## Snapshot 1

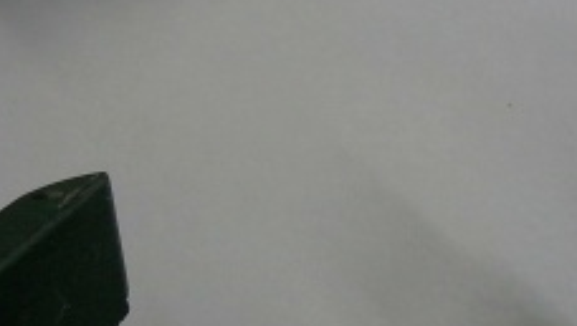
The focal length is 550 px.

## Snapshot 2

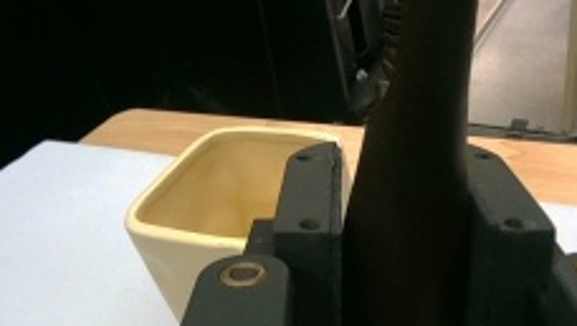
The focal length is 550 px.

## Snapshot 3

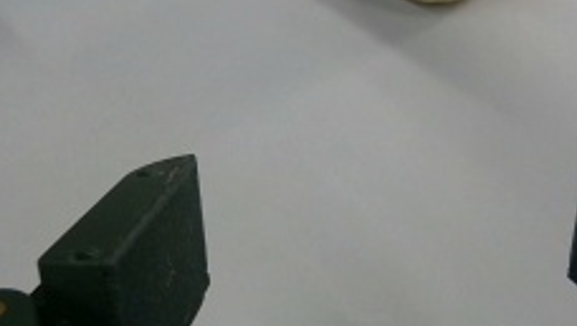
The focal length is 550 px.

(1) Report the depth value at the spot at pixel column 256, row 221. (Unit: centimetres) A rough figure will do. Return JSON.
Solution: {"estimate_cm": 20}
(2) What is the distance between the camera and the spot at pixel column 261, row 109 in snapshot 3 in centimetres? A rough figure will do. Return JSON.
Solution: {"estimate_cm": 24}
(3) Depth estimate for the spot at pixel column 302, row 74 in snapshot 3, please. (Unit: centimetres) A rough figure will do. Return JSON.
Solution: {"estimate_cm": 25}
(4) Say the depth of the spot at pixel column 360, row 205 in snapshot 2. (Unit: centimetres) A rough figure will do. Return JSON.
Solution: {"estimate_cm": 9}
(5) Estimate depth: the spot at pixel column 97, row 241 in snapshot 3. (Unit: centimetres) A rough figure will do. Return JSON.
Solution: {"estimate_cm": 8}
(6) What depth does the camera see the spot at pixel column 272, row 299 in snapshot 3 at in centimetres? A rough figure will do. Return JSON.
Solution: {"estimate_cm": 18}
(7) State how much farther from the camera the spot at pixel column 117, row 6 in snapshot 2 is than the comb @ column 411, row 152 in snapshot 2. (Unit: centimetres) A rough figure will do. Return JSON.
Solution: {"estimate_cm": 134}
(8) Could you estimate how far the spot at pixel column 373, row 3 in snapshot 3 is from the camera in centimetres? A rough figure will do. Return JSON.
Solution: {"estimate_cm": 28}
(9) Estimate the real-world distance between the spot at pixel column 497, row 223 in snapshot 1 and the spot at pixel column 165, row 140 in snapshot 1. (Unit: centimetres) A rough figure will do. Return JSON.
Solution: {"estimate_cm": 12}
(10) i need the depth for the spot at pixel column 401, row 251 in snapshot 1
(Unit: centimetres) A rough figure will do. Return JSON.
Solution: {"estimate_cm": 15}
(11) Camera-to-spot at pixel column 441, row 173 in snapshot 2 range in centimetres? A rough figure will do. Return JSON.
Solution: {"estimate_cm": 8}
